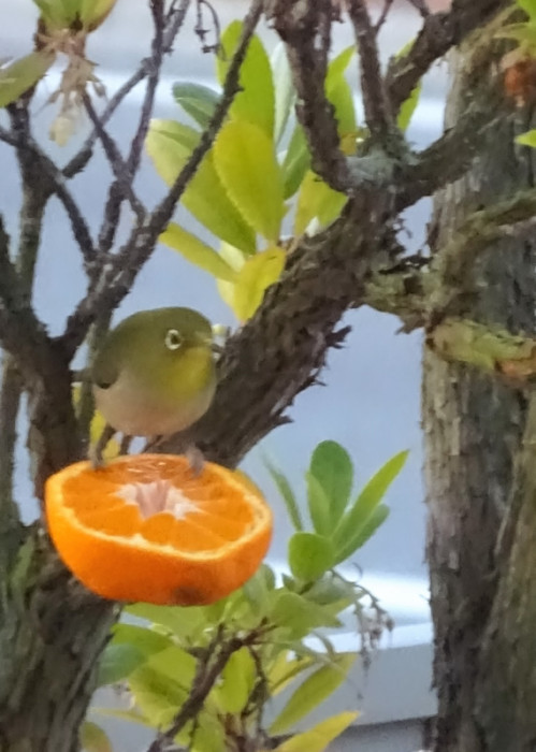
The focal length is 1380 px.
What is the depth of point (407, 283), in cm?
44.2
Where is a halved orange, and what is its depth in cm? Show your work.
Position in the image: (157, 528)
Opposite edges: (47, 515), (269, 540)
Apparent size = sqrt((269 - 47)^2 + (540 - 515)^2) = 223 px
Real size: about 6.7 cm
Distance = focal length * real size / apparent size = 1380 * 6.7 / 223 = 41.5 cm
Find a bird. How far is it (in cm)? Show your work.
Position in the image: (154, 374)
Opposite edges: (91, 459), (200, 314)
Apparent size = sqrt((200 - 91)^2 + (459 - 314)^2) = 181 px
Real size: about 5.5 cm
Distance = focal length * real size / apparent size = 1380 * 5.5 / 181 = 41.9 cm
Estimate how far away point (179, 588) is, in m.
0.40
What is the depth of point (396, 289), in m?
0.44
